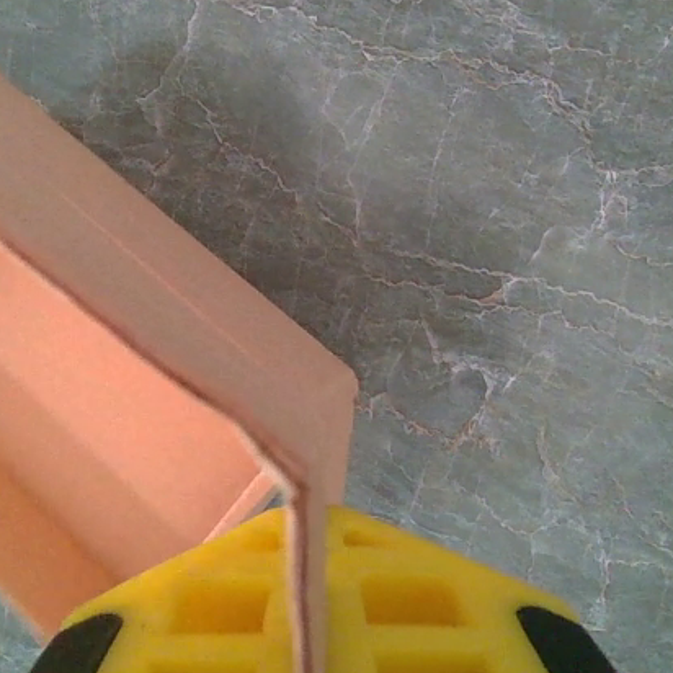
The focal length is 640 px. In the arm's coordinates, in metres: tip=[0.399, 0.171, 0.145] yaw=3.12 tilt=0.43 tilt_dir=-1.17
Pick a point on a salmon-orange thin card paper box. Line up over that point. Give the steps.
Salmon-orange thin card paper box: at (56, 374)
Spot straight below the gripper: (382, 379)
Gap right in the picture ~ -0.115 m
Gap up in the picture ~ 0.000 m
Picture right, in the arm's axes = (cos(yaw), sin(yaw)) = (cos(3.12), sin(3.12)) = (-1.000, 0.022)
Picture up, in the arm's axes = (-sin(yaw), cos(yaw)) = (-0.022, -1.000)
Move = gap right * picture right + gap up * picture up = -0.115 * (-1.000, 0.022) + 0.000 * (-0.022, -1.000) = (0.115, -0.003) m
New position = tip + move = (0.399, 0.171) + (0.115, -0.003) = (0.514, 0.168) m
Length of the move = sqrt(0.115**2 + (-0.003)**2) = 0.115 m
Lined up already (within 0.02 m)? 0.115 >= 0.02, so no
